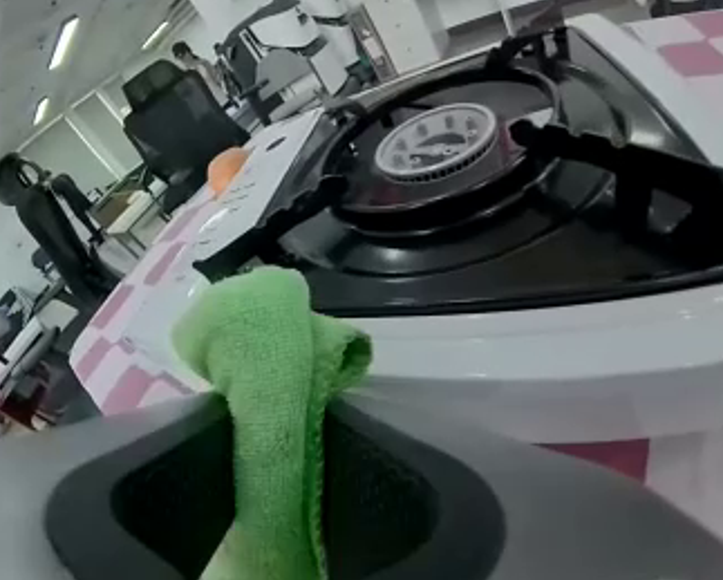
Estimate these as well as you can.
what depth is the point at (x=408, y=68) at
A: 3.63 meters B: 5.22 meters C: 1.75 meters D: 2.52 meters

D

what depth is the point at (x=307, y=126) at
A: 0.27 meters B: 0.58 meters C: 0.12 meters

A

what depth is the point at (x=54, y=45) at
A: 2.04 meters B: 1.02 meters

A

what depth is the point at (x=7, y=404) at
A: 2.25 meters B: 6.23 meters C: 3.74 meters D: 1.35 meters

D

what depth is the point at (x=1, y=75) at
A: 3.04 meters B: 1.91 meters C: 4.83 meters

B

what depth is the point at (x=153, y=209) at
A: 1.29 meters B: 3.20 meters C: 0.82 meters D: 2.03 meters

D

